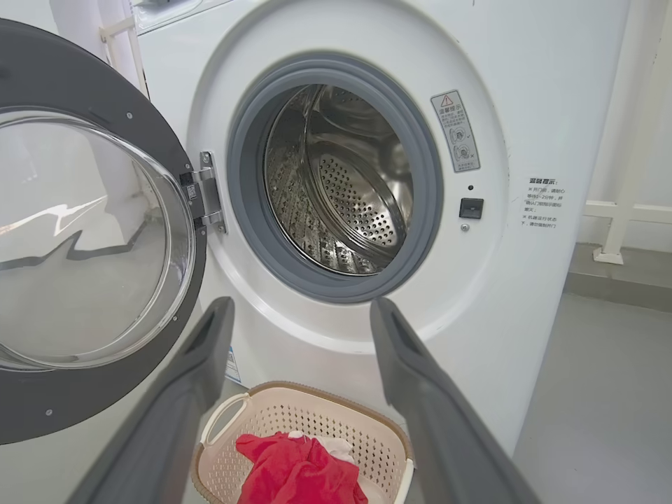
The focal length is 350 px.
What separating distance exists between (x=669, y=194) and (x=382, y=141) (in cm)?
91.9

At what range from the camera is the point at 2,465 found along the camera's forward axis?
0.57 metres

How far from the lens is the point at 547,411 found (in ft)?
2.32

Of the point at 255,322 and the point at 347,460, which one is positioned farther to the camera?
the point at 255,322

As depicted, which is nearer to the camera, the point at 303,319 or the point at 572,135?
the point at 572,135

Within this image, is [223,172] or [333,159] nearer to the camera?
[223,172]

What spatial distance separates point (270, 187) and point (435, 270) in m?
0.33

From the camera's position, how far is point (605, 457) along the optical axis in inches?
24.11

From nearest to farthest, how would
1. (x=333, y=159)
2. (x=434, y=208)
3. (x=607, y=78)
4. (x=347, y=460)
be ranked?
(x=607, y=78) < (x=434, y=208) < (x=347, y=460) < (x=333, y=159)

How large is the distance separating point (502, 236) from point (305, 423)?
454mm

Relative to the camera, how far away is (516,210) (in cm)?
36.2

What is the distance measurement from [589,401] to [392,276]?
0.58 m

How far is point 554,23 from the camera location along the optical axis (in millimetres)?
303

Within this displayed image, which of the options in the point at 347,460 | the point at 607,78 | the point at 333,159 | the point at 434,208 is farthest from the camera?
the point at 333,159

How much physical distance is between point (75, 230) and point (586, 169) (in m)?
0.55

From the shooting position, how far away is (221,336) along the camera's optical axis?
0.294 feet

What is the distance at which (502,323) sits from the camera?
1.335 feet

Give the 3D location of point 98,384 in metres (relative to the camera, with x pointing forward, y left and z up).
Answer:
(0.412, 0.320, -0.178)

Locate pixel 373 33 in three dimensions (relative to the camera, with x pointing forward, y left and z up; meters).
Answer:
(0.383, -0.037, 0.227)

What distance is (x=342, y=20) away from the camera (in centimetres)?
39.2

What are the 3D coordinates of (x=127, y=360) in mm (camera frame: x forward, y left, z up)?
(448, 299, -154)

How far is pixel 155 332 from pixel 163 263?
4.26 inches

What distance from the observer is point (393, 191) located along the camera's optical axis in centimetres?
81.9
